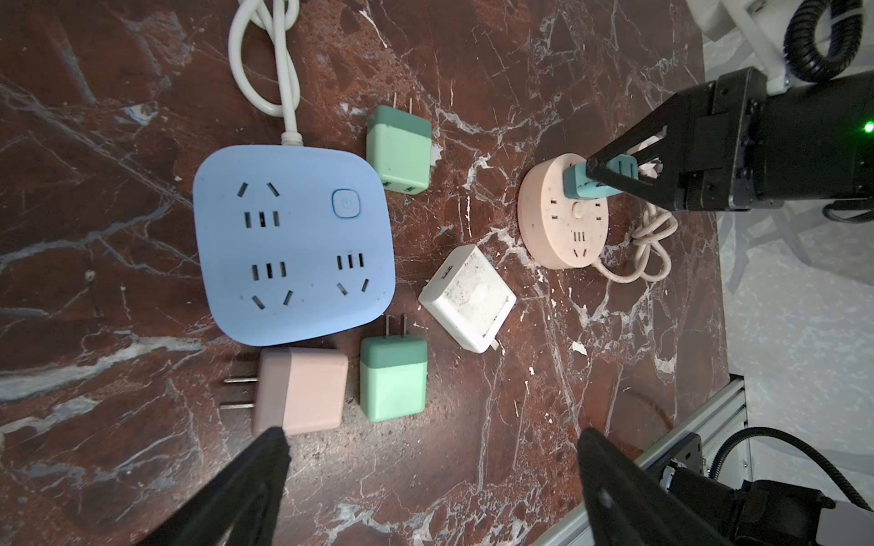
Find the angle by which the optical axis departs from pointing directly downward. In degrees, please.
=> 30°
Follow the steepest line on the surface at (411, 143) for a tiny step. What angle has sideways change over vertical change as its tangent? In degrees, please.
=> 87°
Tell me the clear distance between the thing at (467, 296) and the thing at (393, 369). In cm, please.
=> 1.7 centimeters
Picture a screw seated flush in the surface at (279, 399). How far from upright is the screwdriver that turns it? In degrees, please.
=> 1°
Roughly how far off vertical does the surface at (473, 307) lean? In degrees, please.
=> 88°
